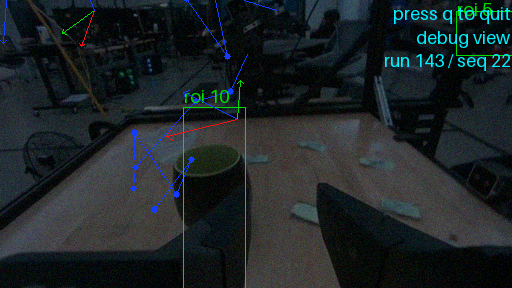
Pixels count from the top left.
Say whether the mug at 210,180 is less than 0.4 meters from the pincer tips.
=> Yes
